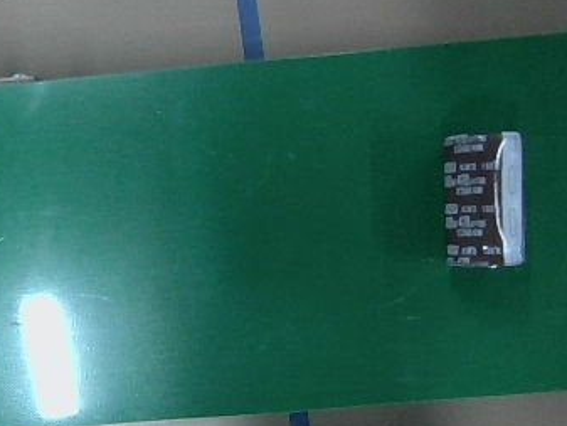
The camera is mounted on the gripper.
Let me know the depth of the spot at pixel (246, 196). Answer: 34.2cm
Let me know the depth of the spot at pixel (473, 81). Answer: 35.2cm
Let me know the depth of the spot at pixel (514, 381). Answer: 35.1cm
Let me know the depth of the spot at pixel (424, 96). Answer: 35.0cm
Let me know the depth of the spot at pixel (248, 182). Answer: 34.2cm
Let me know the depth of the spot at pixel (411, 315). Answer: 34.8cm
